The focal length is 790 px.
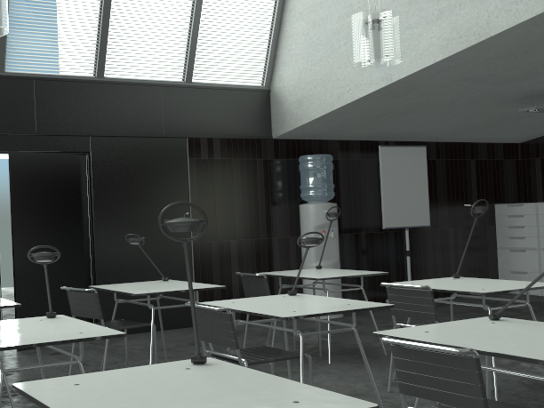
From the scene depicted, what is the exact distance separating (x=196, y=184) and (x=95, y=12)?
2017 millimetres

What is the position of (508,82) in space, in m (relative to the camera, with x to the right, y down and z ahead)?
(2.25, -1.16, 7.74)

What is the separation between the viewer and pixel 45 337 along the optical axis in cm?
333

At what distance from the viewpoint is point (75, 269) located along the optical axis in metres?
7.47

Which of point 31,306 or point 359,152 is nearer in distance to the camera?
point 31,306

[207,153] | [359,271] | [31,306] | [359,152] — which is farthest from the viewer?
[359,152]

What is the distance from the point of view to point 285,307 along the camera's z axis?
4194 mm

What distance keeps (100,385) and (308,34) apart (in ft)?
20.9

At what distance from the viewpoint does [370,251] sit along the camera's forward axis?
9.50m

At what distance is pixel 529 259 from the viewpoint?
10.2m

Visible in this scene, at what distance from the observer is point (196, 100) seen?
326 inches

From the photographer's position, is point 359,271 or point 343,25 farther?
point 343,25

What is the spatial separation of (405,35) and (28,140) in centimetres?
358

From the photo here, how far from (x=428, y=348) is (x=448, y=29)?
4.52 m

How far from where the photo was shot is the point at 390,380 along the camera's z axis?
5.05 meters

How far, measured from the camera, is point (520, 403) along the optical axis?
4709 mm

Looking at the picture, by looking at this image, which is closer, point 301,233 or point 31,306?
point 31,306

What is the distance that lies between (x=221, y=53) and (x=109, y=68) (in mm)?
1263

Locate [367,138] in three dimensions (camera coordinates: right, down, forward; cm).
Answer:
(112, -78, 943)

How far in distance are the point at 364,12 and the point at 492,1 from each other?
1120 mm

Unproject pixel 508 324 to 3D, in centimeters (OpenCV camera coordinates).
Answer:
(98, 50, 338)

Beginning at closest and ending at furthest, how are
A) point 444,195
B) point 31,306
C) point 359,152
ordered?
point 31,306 → point 359,152 → point 444,195

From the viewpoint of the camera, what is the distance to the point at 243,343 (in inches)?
278
